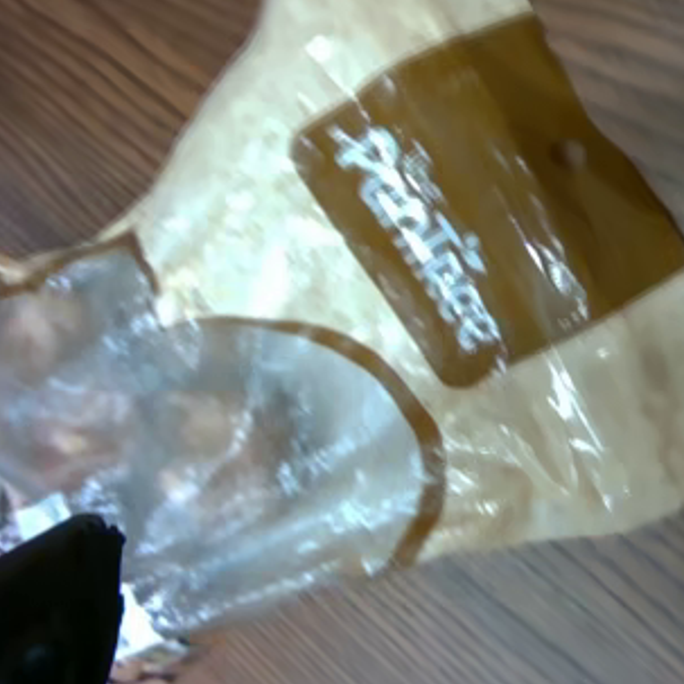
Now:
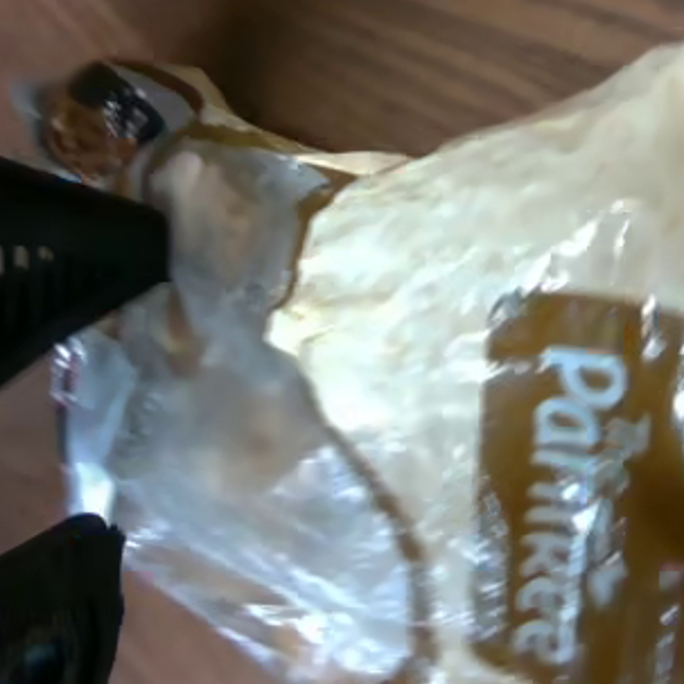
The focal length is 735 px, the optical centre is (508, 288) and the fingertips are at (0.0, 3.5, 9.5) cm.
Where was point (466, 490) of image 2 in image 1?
[364, 281]
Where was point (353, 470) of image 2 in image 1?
[284, 333]
